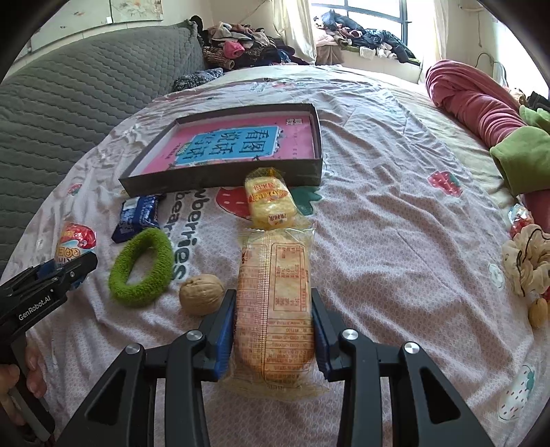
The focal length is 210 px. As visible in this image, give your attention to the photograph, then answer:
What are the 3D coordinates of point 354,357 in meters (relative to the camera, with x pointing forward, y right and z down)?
(0.063, 0.029, 0.042)

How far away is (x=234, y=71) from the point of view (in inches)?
46.28

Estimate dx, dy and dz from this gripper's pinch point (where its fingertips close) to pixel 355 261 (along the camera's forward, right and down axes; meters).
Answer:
(0.032, 0.066, -0.019)

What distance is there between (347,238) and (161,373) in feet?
0.566

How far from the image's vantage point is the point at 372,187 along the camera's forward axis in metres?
0.222

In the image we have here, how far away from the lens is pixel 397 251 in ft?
0.538

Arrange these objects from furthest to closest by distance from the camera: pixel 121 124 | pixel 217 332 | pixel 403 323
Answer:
pixel 121 124 → pixel 403 323 → pixel 217 332

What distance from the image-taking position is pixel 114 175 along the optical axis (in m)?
0.325

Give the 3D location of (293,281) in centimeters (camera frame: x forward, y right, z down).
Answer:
(10.5, 1.0, 2.1)

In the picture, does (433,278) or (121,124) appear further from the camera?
(121,124)

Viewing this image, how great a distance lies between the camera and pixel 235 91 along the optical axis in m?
0.558

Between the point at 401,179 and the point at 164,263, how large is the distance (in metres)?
0.283

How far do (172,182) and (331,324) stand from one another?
26.3cm

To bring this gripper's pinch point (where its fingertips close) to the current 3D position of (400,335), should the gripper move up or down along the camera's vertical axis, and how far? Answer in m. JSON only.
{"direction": "down", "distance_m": 0.029}

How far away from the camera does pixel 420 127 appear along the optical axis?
33.7 centimetres

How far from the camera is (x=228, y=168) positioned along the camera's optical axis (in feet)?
0.776

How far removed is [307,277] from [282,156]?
22.1 cm

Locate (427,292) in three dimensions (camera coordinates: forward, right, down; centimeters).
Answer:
(13.0, 12.2, 4.1)

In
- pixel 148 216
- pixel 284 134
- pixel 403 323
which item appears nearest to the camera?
pixel 403 323

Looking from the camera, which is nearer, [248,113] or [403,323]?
[403,323]

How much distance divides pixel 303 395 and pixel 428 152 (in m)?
0.403

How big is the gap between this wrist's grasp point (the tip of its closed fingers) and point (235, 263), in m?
0.053

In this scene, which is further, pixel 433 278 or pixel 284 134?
pixel 284 134

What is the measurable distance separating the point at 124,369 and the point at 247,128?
0.396 meters

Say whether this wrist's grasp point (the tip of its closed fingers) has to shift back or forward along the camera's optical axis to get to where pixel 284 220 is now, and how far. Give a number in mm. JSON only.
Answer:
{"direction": "forward", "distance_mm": 43}

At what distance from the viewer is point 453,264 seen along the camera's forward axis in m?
0.142

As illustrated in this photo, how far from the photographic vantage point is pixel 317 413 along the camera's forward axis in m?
0.096
